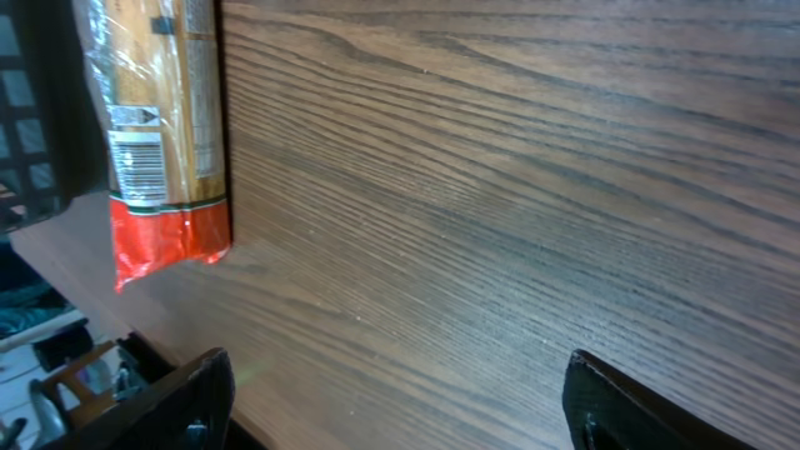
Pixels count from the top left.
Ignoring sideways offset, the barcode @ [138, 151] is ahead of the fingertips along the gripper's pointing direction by 15.5 cm.
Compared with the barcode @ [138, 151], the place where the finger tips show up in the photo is lower.
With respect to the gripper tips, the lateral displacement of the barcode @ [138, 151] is 15.0 cm left.
